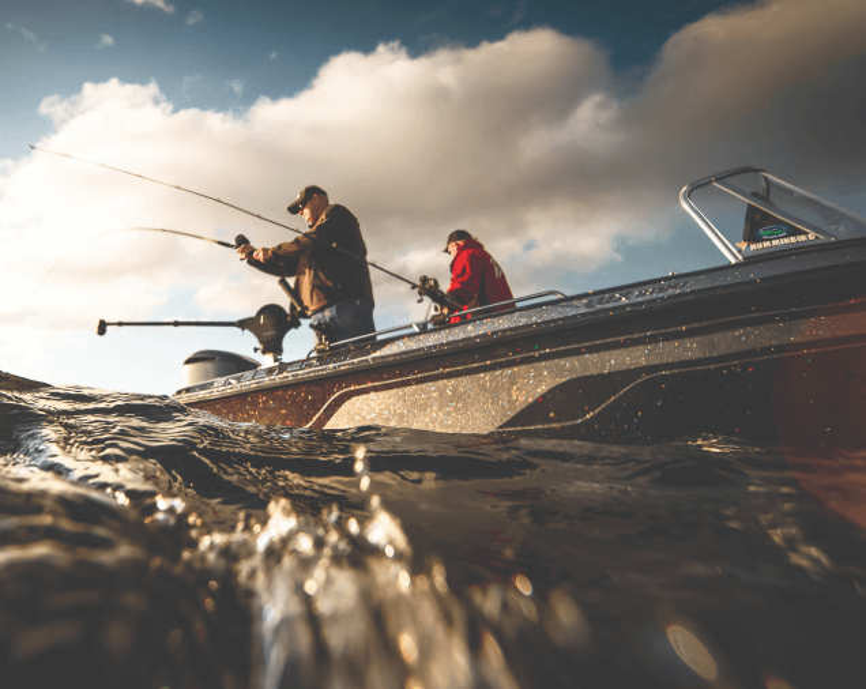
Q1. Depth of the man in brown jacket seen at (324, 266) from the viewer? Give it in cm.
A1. 369.2 cm

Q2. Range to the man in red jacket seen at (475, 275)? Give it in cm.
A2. 374.1 cm

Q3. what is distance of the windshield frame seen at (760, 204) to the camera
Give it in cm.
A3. 285.4 cm

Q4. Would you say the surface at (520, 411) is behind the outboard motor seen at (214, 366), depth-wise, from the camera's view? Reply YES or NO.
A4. NO

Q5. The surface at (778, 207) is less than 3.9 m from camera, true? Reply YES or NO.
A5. YES

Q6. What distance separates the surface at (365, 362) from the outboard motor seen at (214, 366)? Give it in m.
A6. 1.828 m

